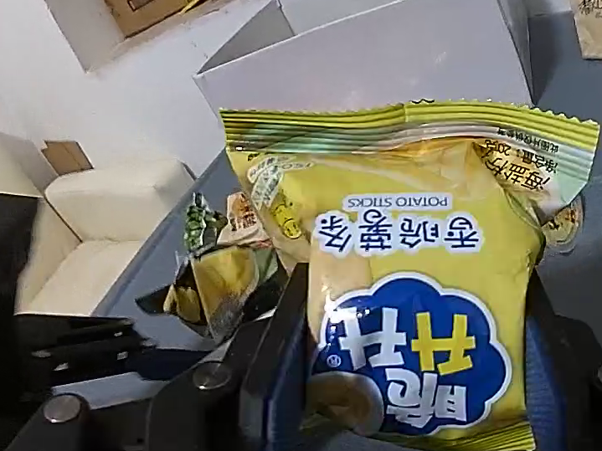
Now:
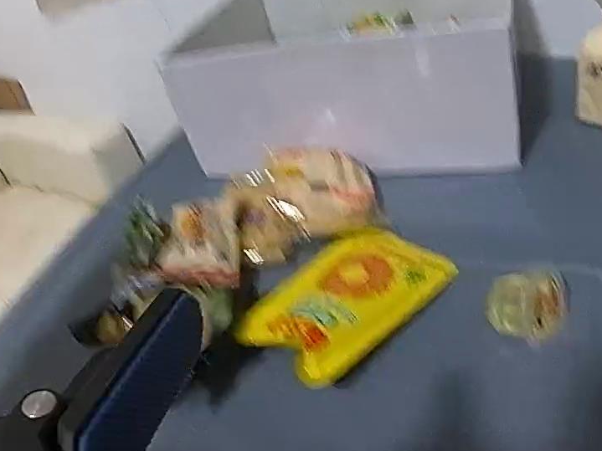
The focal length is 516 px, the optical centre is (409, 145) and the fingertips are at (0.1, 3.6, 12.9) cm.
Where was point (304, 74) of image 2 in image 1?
[322, 58]
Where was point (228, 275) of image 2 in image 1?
[272, 239]
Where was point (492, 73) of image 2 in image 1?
[487, 23]
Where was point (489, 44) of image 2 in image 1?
out of view
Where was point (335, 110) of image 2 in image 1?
[357, 89]
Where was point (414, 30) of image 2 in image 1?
out of view
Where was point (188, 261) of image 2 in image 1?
[239, 235]
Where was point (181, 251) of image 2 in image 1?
[232, 229]
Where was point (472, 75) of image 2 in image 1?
[470, 29]
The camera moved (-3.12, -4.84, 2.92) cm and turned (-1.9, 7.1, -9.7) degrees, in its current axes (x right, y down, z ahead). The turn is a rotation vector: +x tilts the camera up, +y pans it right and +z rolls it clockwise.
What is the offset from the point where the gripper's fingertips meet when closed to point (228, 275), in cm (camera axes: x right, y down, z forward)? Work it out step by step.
Same point in image 1: (272, 239)
Lens distortion: too large to triangulate
Estimated depth ~ 31.0 cm
Right of the camera ~ -11.6 cm
Down from the camera ~ 8.4 cm
Offset = (right, down, depth) - fingertips = (-11.6, 8.4, 31.0) - (0.1, 3.6, 12.9) = (-11.7, 4.8, 18.1) cm
If I closed now, would that point be between the fingertips? no
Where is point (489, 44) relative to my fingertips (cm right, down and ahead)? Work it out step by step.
Same point in image 1: out of view, so can't triangulate
Estimated depth ~ 33.0 cm
Right of the camera ~ 5.2 cm
Down from the camera ~ -6.6 cm
Offset = (right, down, depth) - fingertips = (5.2, -6.6, 33.0) - (0.1, 3.6, 12.9) = (5.1, -10.2, 20.1) cm
If I closed now, would that point be between the fingertips? no
